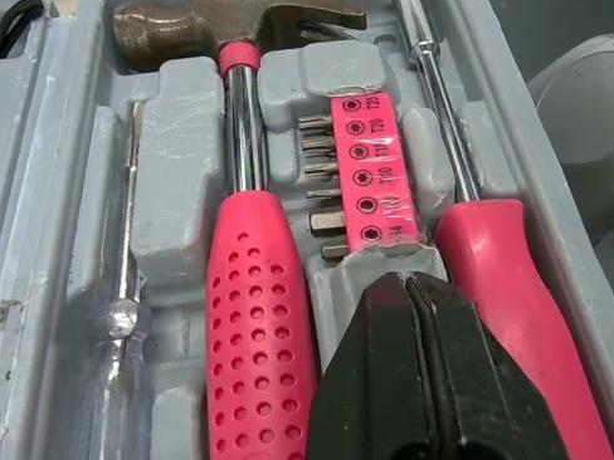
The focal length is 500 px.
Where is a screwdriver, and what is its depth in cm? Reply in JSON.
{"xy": [480, 238], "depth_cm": 10.5}
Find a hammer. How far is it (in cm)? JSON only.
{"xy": [262, 377], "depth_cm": 9.3}
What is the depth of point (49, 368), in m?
0.093
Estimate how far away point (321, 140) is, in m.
0.126
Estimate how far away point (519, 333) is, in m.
0.095
